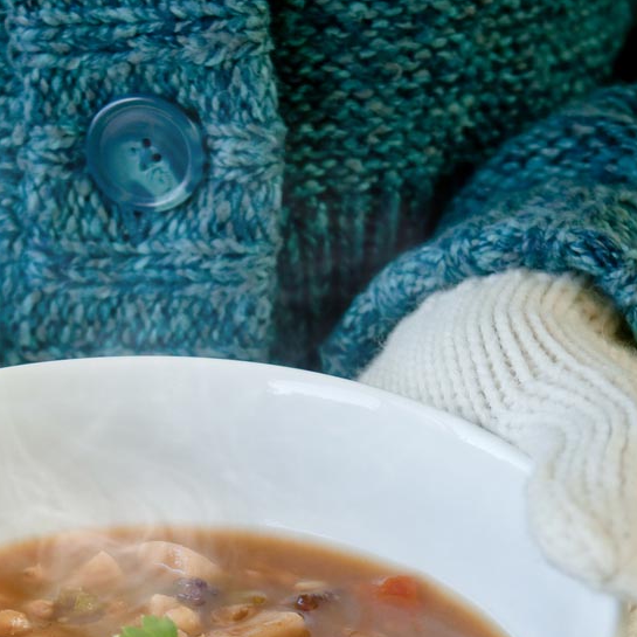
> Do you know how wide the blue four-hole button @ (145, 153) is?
Approximately 26 mm.
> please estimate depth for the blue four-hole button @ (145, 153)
Approximately 490 mm.
